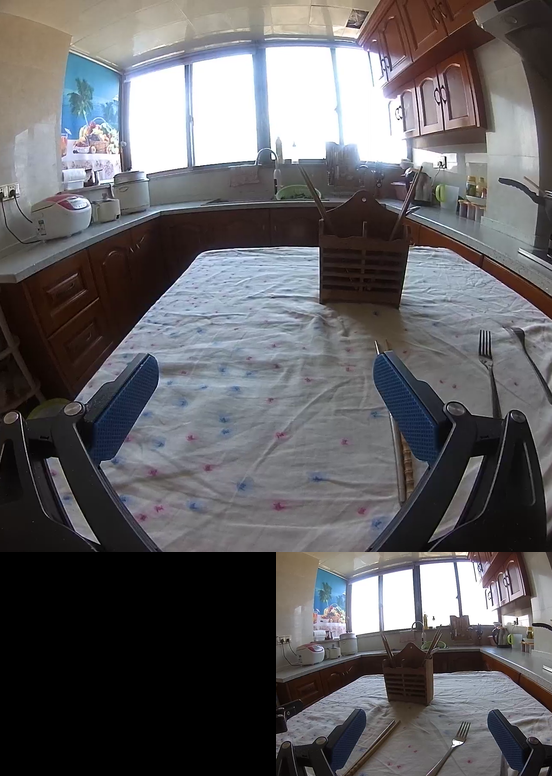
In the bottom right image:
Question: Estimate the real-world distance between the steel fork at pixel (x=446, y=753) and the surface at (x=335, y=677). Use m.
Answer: Approx. 1.393 meters.

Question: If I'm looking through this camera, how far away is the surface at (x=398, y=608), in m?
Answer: Approx. 2.351 meters.

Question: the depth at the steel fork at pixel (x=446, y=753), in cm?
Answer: Approx. 21.6 centimeters.

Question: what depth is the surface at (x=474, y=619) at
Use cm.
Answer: Approx. 208.0 centimeters.

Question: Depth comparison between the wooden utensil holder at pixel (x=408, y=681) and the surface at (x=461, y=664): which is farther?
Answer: The surface at (x=461, y=664).

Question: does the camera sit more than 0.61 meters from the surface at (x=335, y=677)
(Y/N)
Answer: Y.

